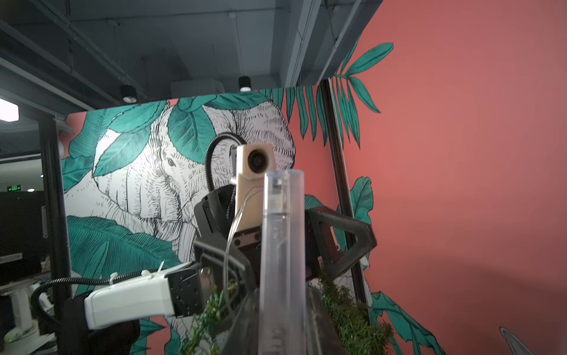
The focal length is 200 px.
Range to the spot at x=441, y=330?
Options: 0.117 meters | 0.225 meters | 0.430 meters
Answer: 0.430 meters
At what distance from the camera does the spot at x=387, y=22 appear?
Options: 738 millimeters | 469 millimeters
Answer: 469 millimeters
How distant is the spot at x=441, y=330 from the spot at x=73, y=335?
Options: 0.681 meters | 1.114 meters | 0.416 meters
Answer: 0.681 meters
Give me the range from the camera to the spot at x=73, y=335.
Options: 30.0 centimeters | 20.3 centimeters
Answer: 30.0 centimeters
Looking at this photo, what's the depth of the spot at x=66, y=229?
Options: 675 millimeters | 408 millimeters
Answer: 675 millimeters
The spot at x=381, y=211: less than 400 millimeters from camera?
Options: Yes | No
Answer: No
